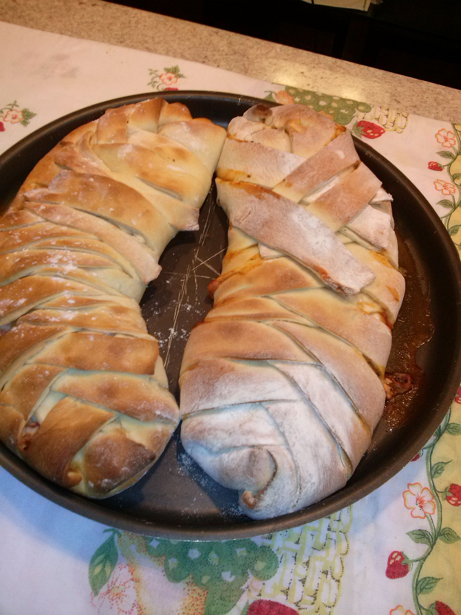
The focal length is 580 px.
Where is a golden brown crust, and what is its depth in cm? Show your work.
Location: (291, 314)
Opposite edges: (275, 513), (312, 111)
Apparent size = √((312 - 275)² + (513 - 111)²) = 404 px
Actual size ≈ 27.0 cm
Distance = focal length · actual size / apparent size = 580 · 27.0 / 404 = 38.8 cm
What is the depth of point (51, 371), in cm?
36.8
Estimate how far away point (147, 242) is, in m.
0.437
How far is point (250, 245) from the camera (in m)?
0.428
